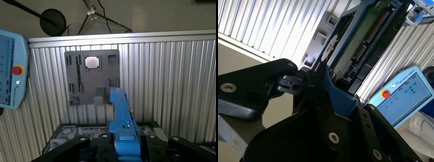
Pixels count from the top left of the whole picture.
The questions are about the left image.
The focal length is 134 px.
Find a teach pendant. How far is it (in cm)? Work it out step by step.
Location: (10, 71)
Edges: (14, 32), (14, 109)
Apparent size = 109 - 32 = 77 px
True size ≈ 28.5 cm
Depth = focal length * true size / apparent size = 134 * 28.5 / 77 = 49.6 cm
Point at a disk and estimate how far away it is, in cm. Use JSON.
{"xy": [121, 111], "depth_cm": 16.9}
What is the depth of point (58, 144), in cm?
43.8
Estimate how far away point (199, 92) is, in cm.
54.7
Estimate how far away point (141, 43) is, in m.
0.51
